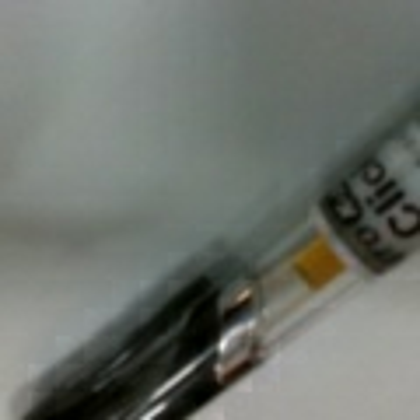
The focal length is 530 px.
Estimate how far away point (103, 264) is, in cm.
7.6
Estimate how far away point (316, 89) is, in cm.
6.3
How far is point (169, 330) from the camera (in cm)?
7.4
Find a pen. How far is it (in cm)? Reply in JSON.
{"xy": [232, 313], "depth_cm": 6.8}
